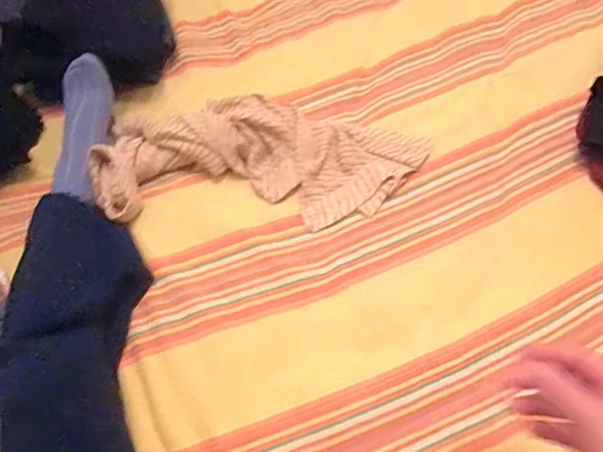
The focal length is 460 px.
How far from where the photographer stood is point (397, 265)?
60.8cm

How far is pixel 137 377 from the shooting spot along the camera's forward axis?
532 mm

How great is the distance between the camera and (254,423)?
51.3 cm

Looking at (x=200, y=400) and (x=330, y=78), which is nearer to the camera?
(x=200, y=400)

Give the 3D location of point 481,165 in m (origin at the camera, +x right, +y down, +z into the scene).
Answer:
(0.260, -0.087, 0.681)

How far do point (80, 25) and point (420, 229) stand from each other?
613 millimetres

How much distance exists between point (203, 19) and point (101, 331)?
1.877 feet

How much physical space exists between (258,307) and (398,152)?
1.008 feet

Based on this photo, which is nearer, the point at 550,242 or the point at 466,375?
the point at 466,375

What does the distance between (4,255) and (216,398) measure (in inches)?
14.19

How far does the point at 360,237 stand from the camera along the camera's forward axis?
0.626 meters

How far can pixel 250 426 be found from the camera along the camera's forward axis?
0.512 meters

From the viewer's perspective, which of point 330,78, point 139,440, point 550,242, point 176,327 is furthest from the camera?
point 330,78

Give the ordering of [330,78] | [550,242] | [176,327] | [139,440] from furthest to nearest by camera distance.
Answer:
[330,78] > [550,242] > [176,327] > [139,440]

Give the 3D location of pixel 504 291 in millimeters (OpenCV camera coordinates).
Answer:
(255, 84, 589)

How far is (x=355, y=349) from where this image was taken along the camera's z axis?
55.6 centimetres

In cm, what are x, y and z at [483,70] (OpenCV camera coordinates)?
(29.5, -25.3, 77.0)

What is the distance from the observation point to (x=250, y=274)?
23.56 inches

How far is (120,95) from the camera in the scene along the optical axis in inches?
27.61

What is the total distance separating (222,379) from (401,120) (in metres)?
0.466

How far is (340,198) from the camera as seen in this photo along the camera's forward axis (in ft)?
2.140

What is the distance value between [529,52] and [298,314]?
0.594 meters

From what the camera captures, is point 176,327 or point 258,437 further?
point 176,327
